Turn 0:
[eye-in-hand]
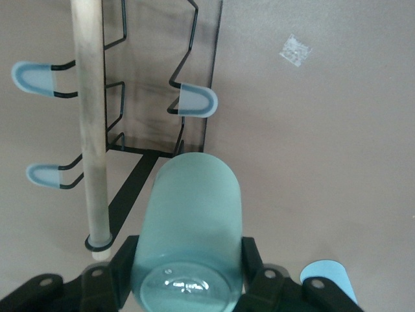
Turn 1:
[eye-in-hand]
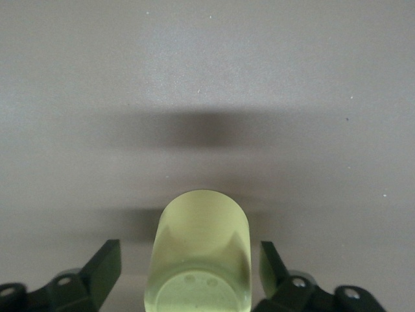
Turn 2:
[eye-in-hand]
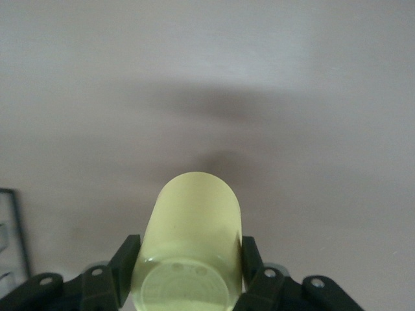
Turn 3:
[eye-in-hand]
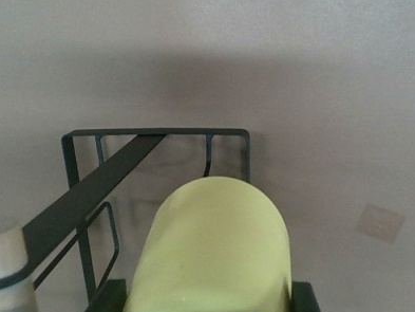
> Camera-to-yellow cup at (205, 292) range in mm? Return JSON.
{"result_mm": 127}
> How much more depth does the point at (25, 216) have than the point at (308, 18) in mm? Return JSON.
{"result_mm": 80}
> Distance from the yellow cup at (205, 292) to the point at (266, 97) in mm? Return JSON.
{"result_mm": 170}
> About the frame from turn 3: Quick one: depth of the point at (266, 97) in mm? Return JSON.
{"result_mm": 271}
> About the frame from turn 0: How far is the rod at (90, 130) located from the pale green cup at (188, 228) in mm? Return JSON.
{"result_mm": 77}
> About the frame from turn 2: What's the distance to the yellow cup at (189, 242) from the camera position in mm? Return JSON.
{"result_mm": 118}
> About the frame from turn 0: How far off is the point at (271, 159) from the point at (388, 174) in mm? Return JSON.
{"result_mm": 163}
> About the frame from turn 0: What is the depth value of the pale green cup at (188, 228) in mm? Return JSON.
{"result_mm": 125}
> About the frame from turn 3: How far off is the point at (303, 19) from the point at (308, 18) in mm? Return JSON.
{"result_mm": 3}
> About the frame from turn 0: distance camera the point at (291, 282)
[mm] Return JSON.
{"result_mm": 110}
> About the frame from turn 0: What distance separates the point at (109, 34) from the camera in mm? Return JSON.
{"result_mm": 282}
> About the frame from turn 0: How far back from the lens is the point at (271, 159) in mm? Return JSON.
{"result_mm": 340}
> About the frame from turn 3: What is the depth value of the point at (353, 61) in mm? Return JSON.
{"result_mm": 254}
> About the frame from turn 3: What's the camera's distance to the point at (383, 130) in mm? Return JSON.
{"result_mm": 264}
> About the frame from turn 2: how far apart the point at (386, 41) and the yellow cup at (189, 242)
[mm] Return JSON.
{"result_mm": 300}
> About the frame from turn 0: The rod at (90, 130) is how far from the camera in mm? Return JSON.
{"result_mm": 140}
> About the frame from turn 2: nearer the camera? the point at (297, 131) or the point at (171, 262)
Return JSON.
{"result": "point at (171, 262)"}
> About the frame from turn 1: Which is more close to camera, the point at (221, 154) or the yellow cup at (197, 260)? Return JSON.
{"result": "yellow cup at (197, 260)"}
